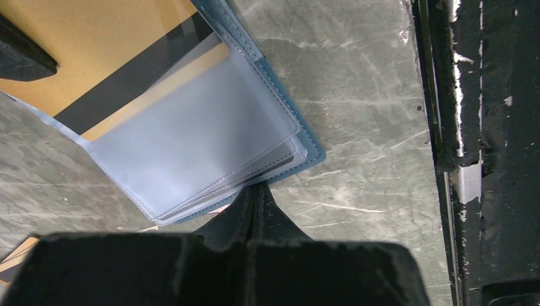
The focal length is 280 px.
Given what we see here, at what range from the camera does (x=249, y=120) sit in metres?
0.119

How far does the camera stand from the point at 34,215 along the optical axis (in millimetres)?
180

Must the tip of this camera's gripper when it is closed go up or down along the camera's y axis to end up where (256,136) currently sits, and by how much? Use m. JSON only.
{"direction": "up", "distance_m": 0.025}

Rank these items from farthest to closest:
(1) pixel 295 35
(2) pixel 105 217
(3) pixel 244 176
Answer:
(2) pixel 105 217, (3) pixel 244 176, (1) pixel 295 35

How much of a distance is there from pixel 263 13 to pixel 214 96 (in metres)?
0.037

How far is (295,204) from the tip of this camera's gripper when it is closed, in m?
0.027

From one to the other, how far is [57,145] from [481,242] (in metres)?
0.255

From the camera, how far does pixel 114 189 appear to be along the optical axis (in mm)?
160

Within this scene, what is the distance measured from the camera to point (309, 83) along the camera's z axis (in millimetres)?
115

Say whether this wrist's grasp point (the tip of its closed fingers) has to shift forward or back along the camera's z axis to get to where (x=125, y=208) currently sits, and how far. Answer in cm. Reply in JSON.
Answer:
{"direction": "forward", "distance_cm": 2.1}

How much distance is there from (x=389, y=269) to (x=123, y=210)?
177 mm

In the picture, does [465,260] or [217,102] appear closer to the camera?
[217,102]

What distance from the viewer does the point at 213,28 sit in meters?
0.097

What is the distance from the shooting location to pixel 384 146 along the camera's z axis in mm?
133

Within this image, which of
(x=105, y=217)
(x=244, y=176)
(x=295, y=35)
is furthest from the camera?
(x=105, y=217)

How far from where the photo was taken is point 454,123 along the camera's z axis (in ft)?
0.402

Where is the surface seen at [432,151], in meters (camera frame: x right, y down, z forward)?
(0.080, -0.002, 0.133)

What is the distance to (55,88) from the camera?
0.106 m

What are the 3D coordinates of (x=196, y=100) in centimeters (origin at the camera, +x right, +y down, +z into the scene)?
(-3.0, -2.3, 11.4)

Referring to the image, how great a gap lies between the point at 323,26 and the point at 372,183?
86 millimetres

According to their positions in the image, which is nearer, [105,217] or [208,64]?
[208,64]

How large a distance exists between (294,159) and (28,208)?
0.176 m

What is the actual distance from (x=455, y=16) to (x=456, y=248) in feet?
0.500

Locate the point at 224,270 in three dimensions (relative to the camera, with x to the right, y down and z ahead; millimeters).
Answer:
(-7, 19, 45)

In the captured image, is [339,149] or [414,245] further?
[414,245]

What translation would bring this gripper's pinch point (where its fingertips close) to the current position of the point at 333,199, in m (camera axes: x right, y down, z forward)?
(0.043, 0.008, 0.008)

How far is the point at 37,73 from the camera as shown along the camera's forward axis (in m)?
0.096
